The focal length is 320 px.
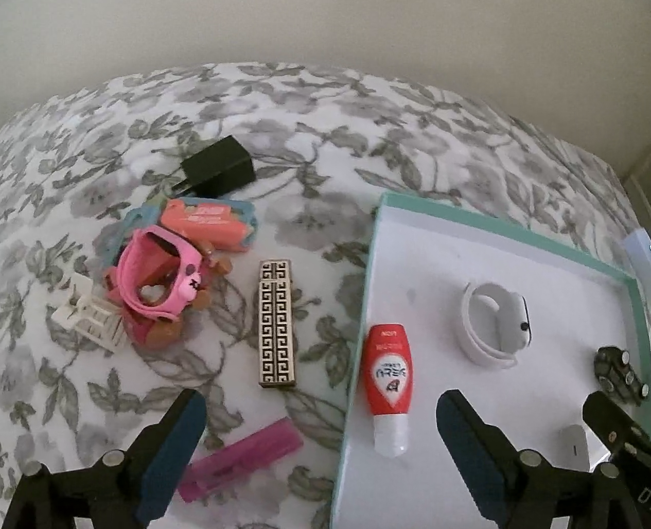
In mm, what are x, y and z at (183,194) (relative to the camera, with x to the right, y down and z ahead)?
(-114, -60, 237)

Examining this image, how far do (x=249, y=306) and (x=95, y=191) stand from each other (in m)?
0.20

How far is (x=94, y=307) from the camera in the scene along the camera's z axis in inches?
6.28

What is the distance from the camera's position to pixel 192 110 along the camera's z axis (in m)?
0.33

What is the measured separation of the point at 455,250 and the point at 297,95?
25.8 cm

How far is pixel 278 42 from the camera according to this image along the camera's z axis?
39.3 centimetres

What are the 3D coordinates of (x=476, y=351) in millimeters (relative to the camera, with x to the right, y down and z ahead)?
(96, 52, 178)

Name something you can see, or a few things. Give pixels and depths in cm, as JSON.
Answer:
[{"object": "black adapter", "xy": [217, 165], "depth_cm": 23.5}, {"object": "floral bedspread", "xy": [320, 107], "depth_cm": 32.9}, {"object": "magenta lighter", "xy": [241, 460], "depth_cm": 14.7}, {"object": "patterned bar", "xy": [275, 322], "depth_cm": 18.5}]

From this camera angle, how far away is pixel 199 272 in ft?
0.57

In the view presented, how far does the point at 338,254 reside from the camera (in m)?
0.23

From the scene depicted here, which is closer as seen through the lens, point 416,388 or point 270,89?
point 416,388

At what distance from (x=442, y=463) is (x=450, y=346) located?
0.08 meters

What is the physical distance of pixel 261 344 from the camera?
17.8 centimetres

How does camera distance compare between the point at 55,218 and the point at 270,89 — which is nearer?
the point at 55,218

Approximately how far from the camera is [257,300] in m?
0.21

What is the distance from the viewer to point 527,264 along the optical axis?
23.7 cm

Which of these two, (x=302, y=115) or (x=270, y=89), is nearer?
(x=302, y=115)
